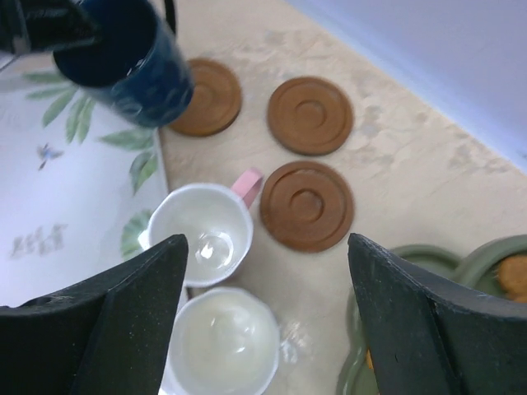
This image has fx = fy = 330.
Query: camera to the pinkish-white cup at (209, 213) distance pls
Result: 28.1 centimetres
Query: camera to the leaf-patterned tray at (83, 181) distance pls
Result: 37.0 centimetres
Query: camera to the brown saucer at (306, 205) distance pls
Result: 37.8 centimetres
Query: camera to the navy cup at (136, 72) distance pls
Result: 23.7 centimetres
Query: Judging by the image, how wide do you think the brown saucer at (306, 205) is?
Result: 10.7 centimetres
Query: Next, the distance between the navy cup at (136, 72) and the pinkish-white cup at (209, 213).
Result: 12.4 centimetres
